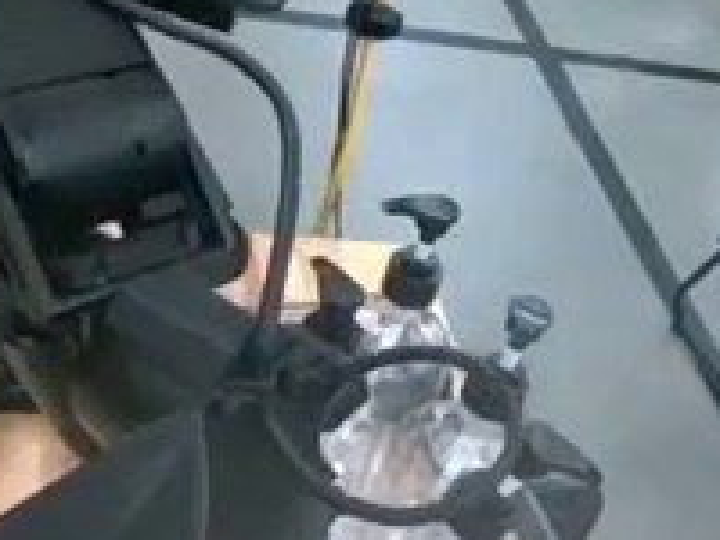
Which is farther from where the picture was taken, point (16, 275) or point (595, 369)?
point (595, 369)

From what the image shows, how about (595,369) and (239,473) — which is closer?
(239,473)

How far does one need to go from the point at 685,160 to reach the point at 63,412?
8.612 ft

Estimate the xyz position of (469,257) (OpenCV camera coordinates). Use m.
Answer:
(0.222, -0.025, 2.341)

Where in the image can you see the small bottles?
(408,408)

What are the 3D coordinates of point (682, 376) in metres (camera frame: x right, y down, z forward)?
(0.617, 0.203, 2.215)

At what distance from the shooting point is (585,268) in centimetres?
240.7

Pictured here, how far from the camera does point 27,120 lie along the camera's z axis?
0.367 m

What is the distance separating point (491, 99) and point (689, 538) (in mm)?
1295

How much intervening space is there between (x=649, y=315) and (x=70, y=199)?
6.836 ft

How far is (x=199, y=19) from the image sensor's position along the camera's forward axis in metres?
0.899

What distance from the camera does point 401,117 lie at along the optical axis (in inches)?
106.00

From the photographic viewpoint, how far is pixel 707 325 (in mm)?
2346

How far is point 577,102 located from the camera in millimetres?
2933

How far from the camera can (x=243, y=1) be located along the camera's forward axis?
34.73 inches

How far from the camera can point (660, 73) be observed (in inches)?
124.84

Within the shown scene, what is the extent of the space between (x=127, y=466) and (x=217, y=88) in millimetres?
2507

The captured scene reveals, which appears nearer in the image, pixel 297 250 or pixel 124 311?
pixel 124 311
